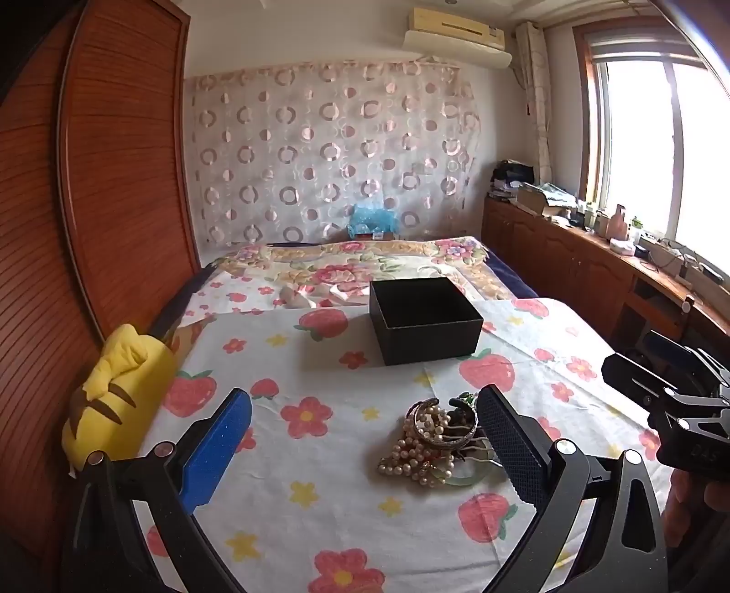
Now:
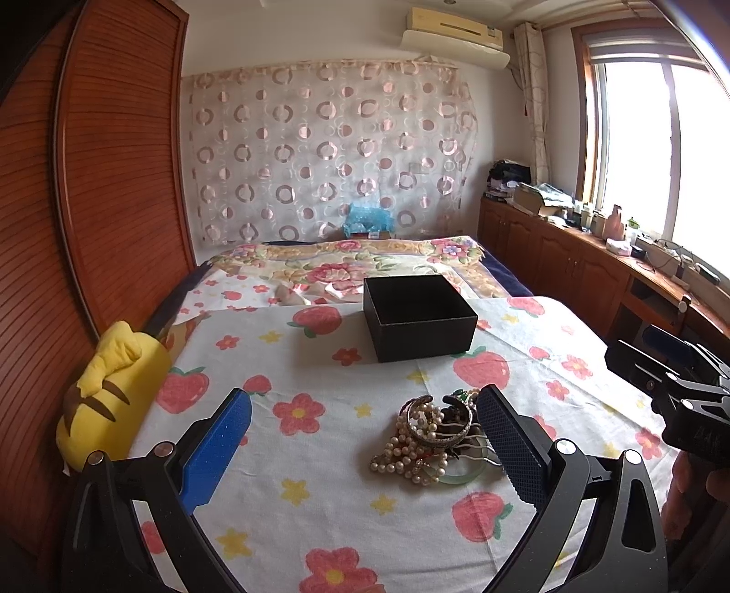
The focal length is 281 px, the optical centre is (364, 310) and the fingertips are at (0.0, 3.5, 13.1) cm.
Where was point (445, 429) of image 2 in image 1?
[451, 431]
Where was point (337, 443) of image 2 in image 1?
[345, 446]
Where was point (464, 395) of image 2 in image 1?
[470, 398]
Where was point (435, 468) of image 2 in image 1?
[442, 470]
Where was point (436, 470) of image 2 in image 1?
[443, 471]
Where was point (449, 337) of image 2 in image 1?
[455, 340]
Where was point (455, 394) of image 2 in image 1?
[461, 397]
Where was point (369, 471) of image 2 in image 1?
[377, 474]
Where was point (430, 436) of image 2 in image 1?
[436, 438]
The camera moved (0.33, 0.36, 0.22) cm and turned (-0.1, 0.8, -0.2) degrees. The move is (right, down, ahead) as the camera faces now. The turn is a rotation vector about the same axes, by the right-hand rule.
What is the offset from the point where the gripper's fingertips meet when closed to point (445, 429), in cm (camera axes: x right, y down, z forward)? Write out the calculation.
Match in image 1: (451, 431)
Lens distortion: too large to triangulate
Depth ≈ 24.1 cm
Right of the camera ≈ 7.6 cm
Down from the camera ≈ 11.2 cm
From the fingertips = (right, down, depth) − fingertips = (7.6, 11.2, 24.1) − (0.0, 3.5, 13.1) = (7.6, 7.7, 11.0) cm
Between the fingers? no
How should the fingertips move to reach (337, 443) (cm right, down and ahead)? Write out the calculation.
Match in image 1: (345, 446)
Lens distortion: small
Corrected for the turn = (345, 446) rotated by (0.1, -0.8, 0.2) degrees = (341, 445)
Disparity in x = 341 − 337 = 4 px, too small to triangulate
Depth ≈ 24.3 cm
Right of the camera ≈ -2.6 cm
Down from the camera ≈ 12.6 cm
From the fingertips = (right, down, depth) − fingertips = (-2.6, 12.6, 24.3) − (0.0, 3.5, 13.1) = (-2.6, 9.1, 11.2) cm
Between the fingers? no
